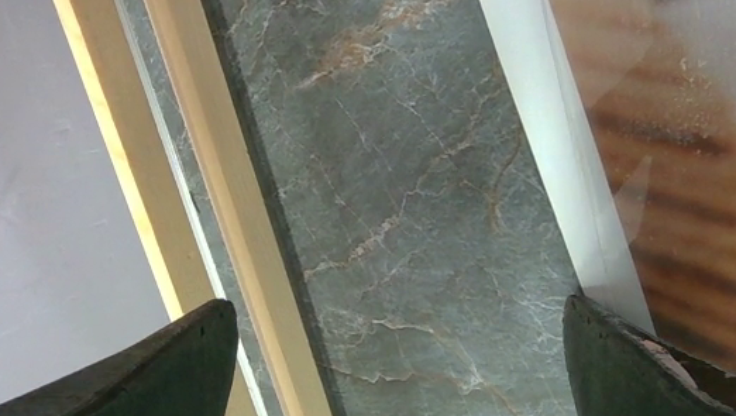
Prompt: How much greater is the camera distance to the surface at <54, 151> than to the surface at <554, 217>? [centimetres] Answer in JSON.
Response: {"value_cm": 14}

Prompt: Check whether the distance from the camera to the surface at <212, 247> exceeds 42 centimeters. Answer in JSON.
Response: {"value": false}

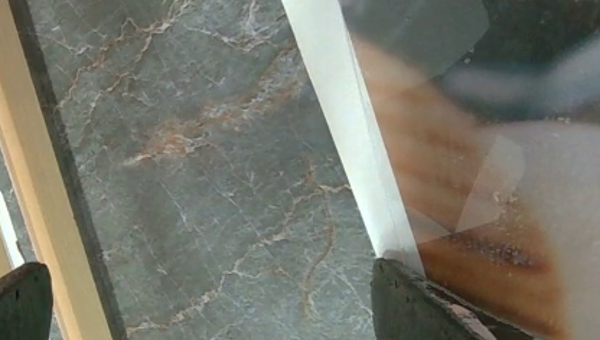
Prompt: Check whether the distance from the camera to the surface at <483, 273> exceeds 21 centimeters. Answer in JSON.
Response: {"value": false}

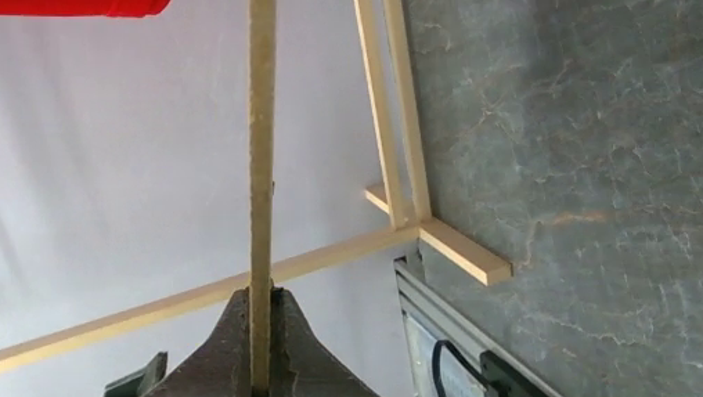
Prompt: Check whether the distance from the camera to the surface at <269, 336> exceeds 20 centimeters. Answer in JSON.
Response: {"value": false}

